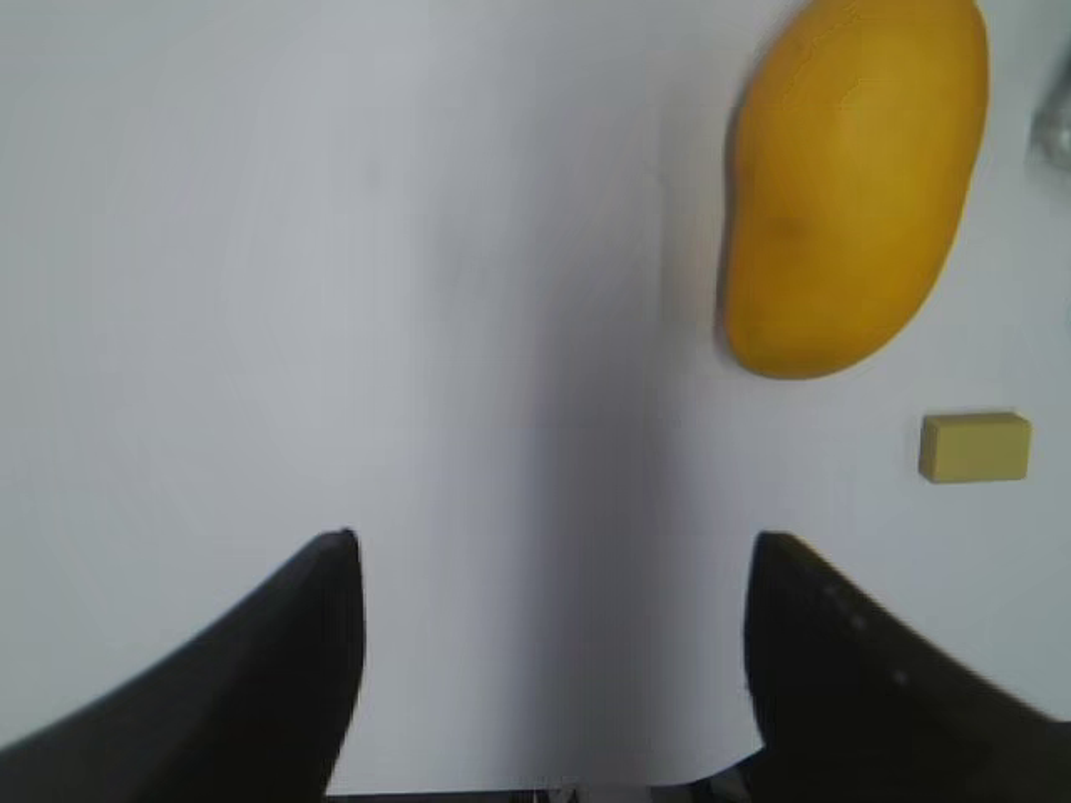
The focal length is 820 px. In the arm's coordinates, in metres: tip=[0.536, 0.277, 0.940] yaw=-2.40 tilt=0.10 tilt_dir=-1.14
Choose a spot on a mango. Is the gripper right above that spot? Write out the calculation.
Mango: pixel (860, 117)
Where the gripper would land: (531, 353)
Offset right in the picture ≈ 0.080 m
Offset up in the picture ≈ 0.073 m
Picture right, in the arm's axes = (cos(yaw), sin(yaw)) = (cos(-2.40), sin(-2.40)) = (-0.737, -0.675)
Picture up, in the arm's axes = (-sin(yaw), cos(yaw)) = (0.675, -0.737)
Move = offset right · picture right + offset up · picture up = 0.080 · (-0.737, -0.675) + 0.073 · (0.675, -0.737) = (-0.010, -0.108) m
Target = tip + move = (0.536, 0.277) + (-0.010, -0.108) = (0.526, 0.169) m
Distance to move = √((-0.010)² + (-0.108)²) = 0.108 m
Lined up (within 0.02 m)? 0.108 ≥ 0.02, so no
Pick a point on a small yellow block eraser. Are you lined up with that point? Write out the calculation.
Small yellow block eraser: pixel (979, 447)
Where the gripper would land: (531, 353)
Offset right in the picture ≈ 0.149 m
Offset up in the picture ≈ -0.031 m
Picture right, in the arm's axes = (cos(yaw), sin(yaw)) = (cos(-2.40), sin(-2.40)) = (-0.737, -0.675)
Picture up, in the arm's axes = (-sin(yaw), cos(yaw)) = (0.675, -0.737)
Move = offset right · picture right + offset up · picture up = 0.149 · (-0.737, -0.675) + (-0.031) · (0.675, -0.737) = (-0.131, -0.078) m
Target = tip + move = (0.536, 0.277) + (-0.131, -0.078) = (0.405, 0.199) m
Distance to move = √((-0.131)² + (-0.078)²) = 0.152 m
Lined up (within 0.02 m)? 0.152 ≥ 0.02, so no
